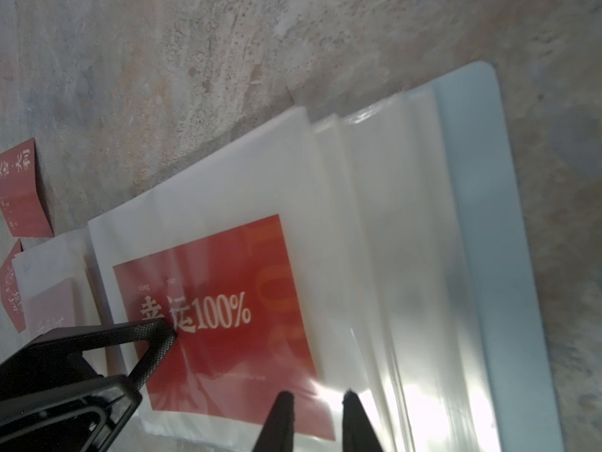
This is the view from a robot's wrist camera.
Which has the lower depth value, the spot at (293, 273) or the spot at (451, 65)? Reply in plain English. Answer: The nearer to the camera, of the spot at (293, 273) and the spot at (451, 65), is the spot at (451, 65).
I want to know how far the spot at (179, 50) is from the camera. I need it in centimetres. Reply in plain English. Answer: The distance between the lens and the spot at (179, 50) is 18 centimeters.
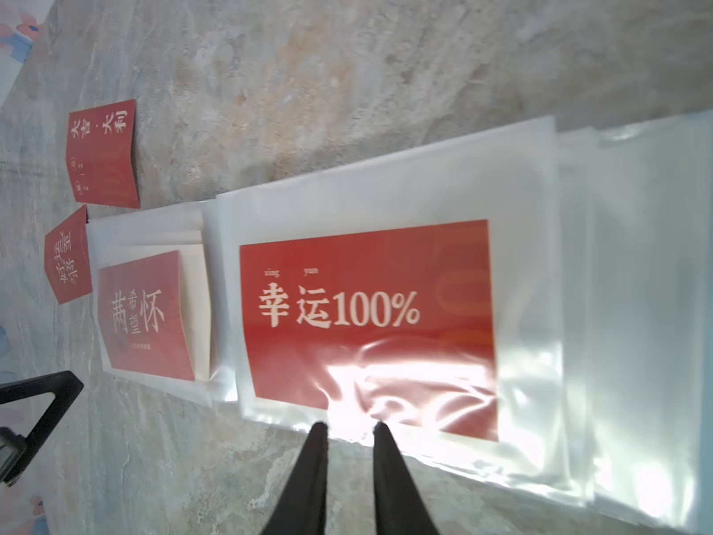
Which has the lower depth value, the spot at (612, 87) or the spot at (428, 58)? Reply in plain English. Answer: The nearer to the camera, of the spot at (612, 87) and the spot at (428, 58), is the spot at (612, 87).
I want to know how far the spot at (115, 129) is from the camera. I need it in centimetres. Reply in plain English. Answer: The distance between the lens and the spot at (115, 129) is 29 centimeters.
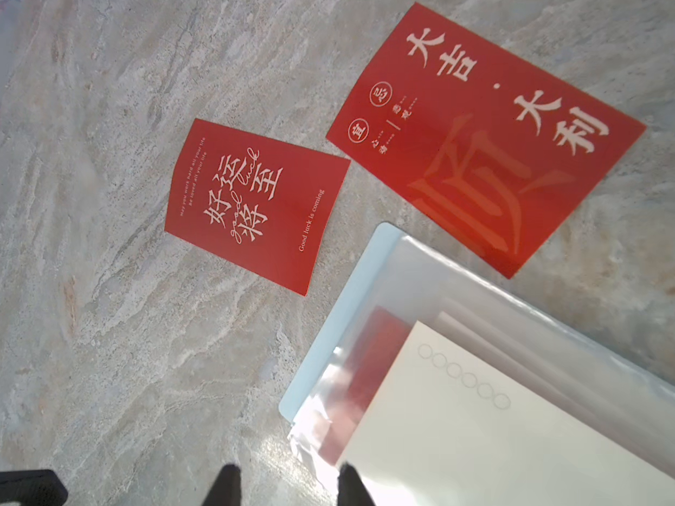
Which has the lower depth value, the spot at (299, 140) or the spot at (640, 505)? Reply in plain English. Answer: The nearer to the camera, of the spot at (299, 140) and the spot at (640, 505), is the spot at (640, 505).
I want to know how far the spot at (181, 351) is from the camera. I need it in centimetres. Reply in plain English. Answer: The distance between the lens and the spot at (181, 351) is 29 centimeters.
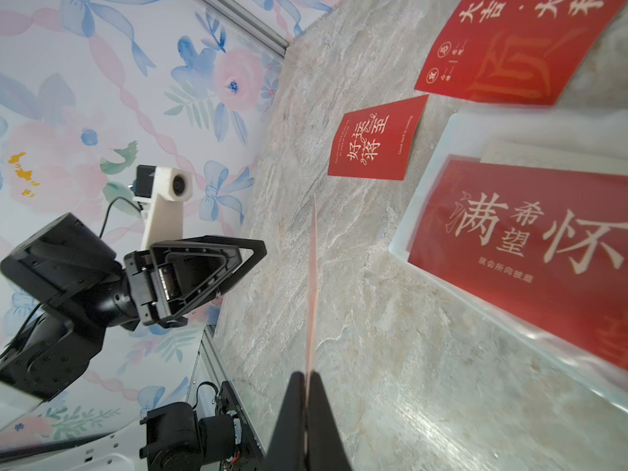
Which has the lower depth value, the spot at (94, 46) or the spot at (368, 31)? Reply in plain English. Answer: The nearer to the camera, of the spot at (94, 46) and the spot at (368, 31), is the spot at (368, 31).
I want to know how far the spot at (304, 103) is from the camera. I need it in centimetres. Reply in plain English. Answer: The distance between the lens and the spot at (304, 103) is 52 centimeters.
